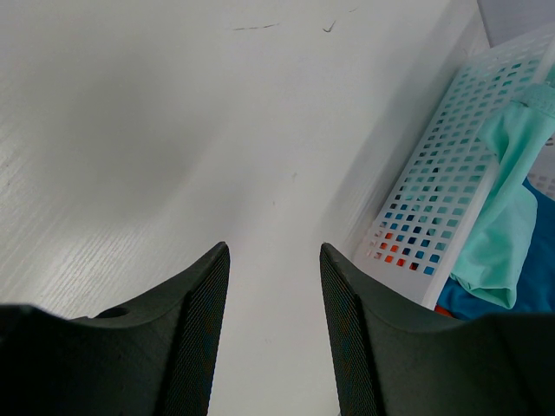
Work out how far the point at (379, 82) is from the camera's viewpoint. Answer in millimetres.
Around 309 millimetres.
Work out how far the point at (378, 224) is from the camera's viewpoint. Answer in millimetres.
Around 329 millimetres.
Work out how far the point at (279, 55) is from the camera's viewpoint. Answer in millimetres.
Around 243 millimetres.
